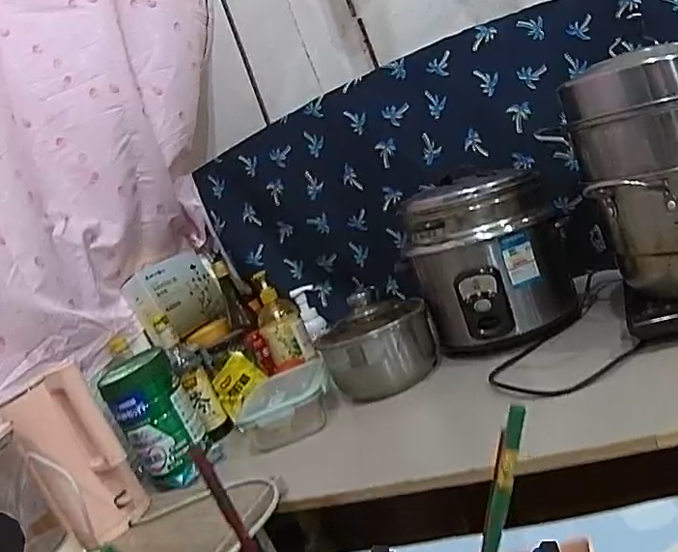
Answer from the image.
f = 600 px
> Could you estimate how far point (425, 209) is from the camera in mm? No need to be exact. Return JSON.
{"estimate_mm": 891}
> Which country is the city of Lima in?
Peru
> Let me know the depth of point (88, 535). In mm, please. No need to be exact. Return JSON.
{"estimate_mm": 711}
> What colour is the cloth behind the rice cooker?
Dark blue
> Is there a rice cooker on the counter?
Yes, there is a rice cooker on the counter.
> Depth to the green chopstick seen at (496, 521), please. In mm, please. No need to be exact. Return JSON.
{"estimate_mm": 256}
> closest to cam between point (560, 159) and point (284, 147)? Return JSON.
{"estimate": "point (560, 159)"}
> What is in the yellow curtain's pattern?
The curtain is pink, with small spots.
